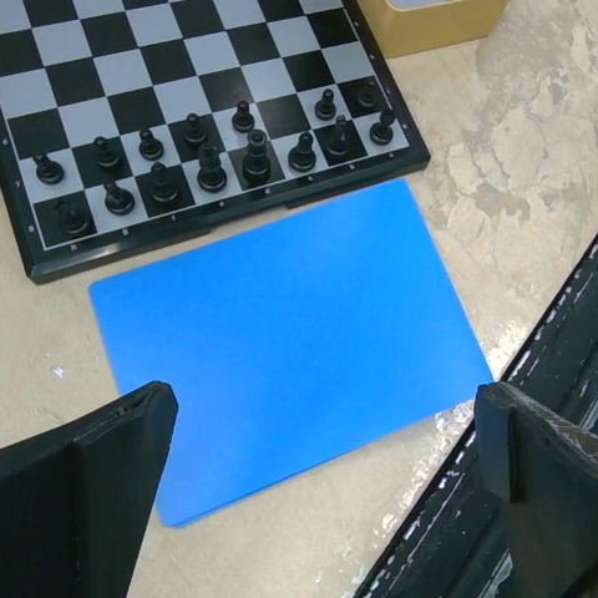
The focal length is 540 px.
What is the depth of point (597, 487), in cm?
8.2
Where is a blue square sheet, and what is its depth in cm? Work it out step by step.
Position in the image: (298, 324)
Edge pixels: (251, 231), (330, 458)
Span in the image = sqrt((330 - 251)^2 + (458 - 231)^2) = 240 px
Actual span: about 15.7 cm
Depth = focal length * actual span / span in the image = 540 * 15.7 / 240 = 35.3 cm
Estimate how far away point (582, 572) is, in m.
0.087
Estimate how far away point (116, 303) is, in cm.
33.8
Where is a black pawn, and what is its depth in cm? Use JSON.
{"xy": [49, 168], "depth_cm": 33.1}
